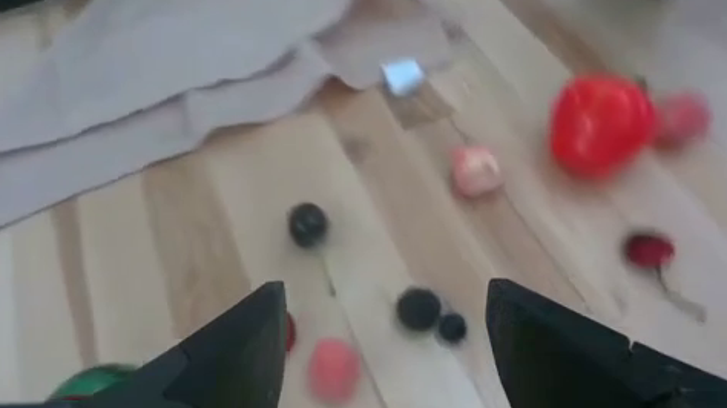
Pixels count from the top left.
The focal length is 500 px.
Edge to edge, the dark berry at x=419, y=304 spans 2.2 cm.
